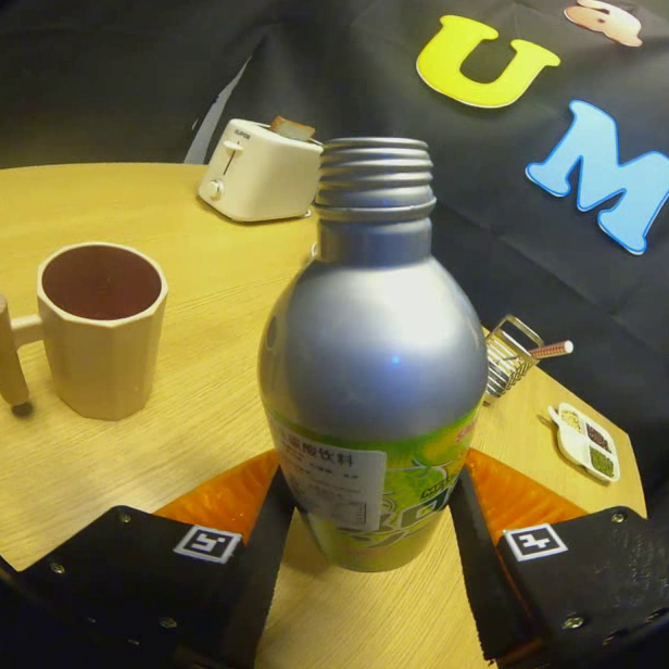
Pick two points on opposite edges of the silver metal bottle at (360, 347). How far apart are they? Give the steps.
Actual size ≈ 5.8 cm
Endpoints: (268, 320), (486, 386)
Apparent size = √((486 − 268)² + (386 − 320)²) = 228 px
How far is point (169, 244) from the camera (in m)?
0.415
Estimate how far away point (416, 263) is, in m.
0.084
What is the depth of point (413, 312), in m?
0.079
